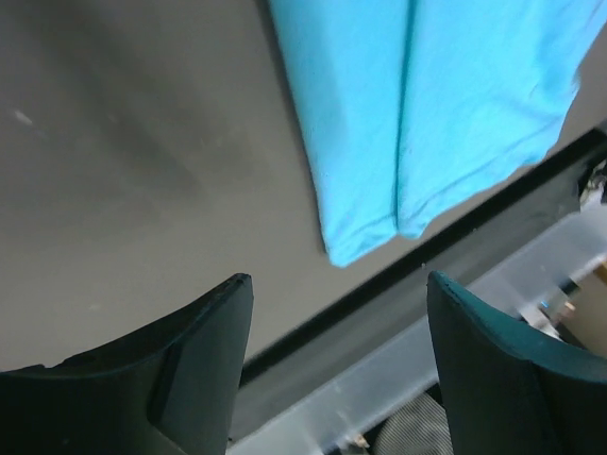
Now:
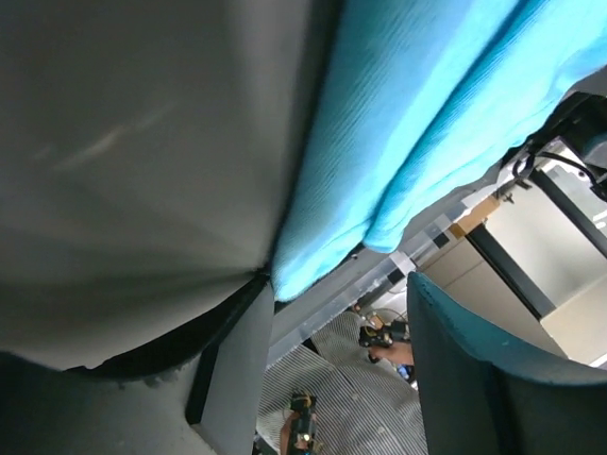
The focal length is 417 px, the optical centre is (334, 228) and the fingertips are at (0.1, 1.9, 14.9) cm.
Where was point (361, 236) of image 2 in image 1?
[394, 227]
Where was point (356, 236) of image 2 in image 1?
[389, 227]
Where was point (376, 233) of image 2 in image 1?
[401, 222]
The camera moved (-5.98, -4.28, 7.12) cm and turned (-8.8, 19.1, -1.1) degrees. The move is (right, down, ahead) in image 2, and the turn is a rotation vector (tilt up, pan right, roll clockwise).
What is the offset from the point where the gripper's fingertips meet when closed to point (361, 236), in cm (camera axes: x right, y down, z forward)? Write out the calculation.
In image 1: (394, 227)
Lens distortion: small
Corrected for the turn = (394, 227) rotated by (8.8, -19.1, 1.1) degrees = (254, 161)
Parallax in x = 254 - 361 = -107 px
Pixels from centre = 254 - 334 = -80 px
Depth = (focal length × move right - pixels from centre × move ahead) / parallax = (417 × (-5.98) - (-80) × 7.12) / (-107) = (-2493.66 - (-569.6)) / (-107) = -1924.06 / (-107) = 18.0 cm
Right of the camera = (x - centre x) × depth / focal length = (361 - 334) × 18.0 / 417 = 1.2 cm
Down from the camera = (y - centre y) × depth / focal length = (236 - 228) × 18.0 / 417 = 0.3 cm
Offset = (right, down, depth) - fingertips = (1.2, 0.3, 18.0) - (0.1, 1.9, 14.9) = (1.1, -1.6, 3.1) cm
Between the fingers? no
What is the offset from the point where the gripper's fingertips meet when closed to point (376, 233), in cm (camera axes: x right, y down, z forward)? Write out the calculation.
In image 1: (401, 222)
Lens distortion: small
Corrected for the turn = (401, 222) rotated by (8.8, -19.1, 1.1) degrees = (261, 157)
Parallax in x = 261 - 376 = -115 px
Pixels from centre = 261 - 334 = -73 px
Depth = (focal length × move right - pixels from centre × move ahead) / parallax = (417 × (-5.98) - (-73) × 7.12) / (-115) = (-2493.66 - (-519.76)) / (-115) = -1973.9 / (-115) = 17.2 cm
Right of the camera = (x - centre x) × depth / focal length = (376 - 334) × 17.2 / 417 = 1.7 cm
Down from the camera = (y - centre y) × depth / focal length = (233 - 228) × 17.2 / 417 = 0.2 cm
Offset = (right, down, depth) - fingertips = (1.7, 0.2, 17.2) - (0.1, 1.9, 14.9) = (1.6, -1.7, 2.3) cm
Between the fingers? no
